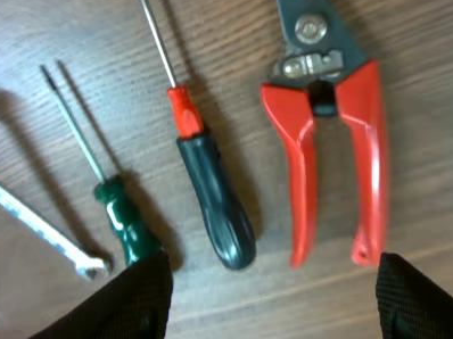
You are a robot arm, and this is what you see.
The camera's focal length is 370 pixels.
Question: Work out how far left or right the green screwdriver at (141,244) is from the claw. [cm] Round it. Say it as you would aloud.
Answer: Left by seven centimetres

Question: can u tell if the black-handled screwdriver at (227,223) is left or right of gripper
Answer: Left

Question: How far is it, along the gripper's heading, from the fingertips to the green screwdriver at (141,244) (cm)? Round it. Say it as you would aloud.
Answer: Eight centimetres

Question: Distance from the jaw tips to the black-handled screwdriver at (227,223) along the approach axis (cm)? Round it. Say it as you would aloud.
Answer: Seven centimetres

